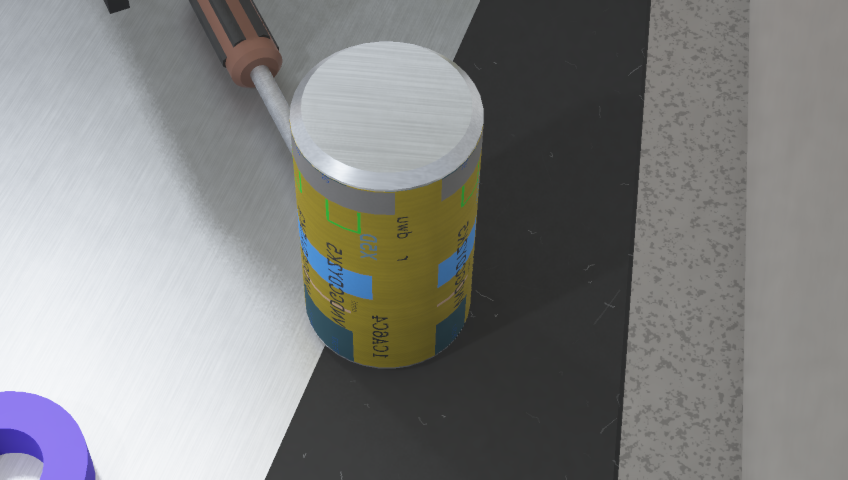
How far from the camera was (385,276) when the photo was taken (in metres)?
0.542

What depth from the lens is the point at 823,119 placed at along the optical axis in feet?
4.261

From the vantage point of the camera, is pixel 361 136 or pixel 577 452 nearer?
pixel 361 136

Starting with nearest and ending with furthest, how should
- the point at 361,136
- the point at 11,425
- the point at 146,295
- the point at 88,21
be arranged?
the point at 361,136 → the point at 11,425 → the point at 146,295 → the point at 88,21

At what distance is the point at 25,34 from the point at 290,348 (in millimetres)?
211

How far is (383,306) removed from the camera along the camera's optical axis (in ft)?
1.831

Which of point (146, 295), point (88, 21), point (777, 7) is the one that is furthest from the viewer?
point (777, 7)

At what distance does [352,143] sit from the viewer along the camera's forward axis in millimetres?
507

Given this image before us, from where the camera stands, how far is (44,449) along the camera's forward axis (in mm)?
554

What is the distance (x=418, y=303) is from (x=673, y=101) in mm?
1274

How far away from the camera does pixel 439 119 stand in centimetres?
51.4

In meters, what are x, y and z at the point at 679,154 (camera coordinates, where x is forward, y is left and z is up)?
(1.740, -0.291, 0.097)

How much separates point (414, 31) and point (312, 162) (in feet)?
0.692

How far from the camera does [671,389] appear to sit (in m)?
1.561

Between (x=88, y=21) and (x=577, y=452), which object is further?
(x=88, y=21)

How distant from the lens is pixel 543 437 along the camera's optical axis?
0.583m

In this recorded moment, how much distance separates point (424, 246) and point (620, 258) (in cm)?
12.8

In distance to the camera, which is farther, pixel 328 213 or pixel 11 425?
pixel 11 425

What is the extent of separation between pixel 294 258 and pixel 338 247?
0.315 ft

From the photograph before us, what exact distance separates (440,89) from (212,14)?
0.630ft

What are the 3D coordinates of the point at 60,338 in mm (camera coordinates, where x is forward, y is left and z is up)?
(604, 144, -39)

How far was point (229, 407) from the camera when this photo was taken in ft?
1.927

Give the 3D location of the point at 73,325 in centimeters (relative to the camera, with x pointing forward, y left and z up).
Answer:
(60.8, 13.9, -3.4)
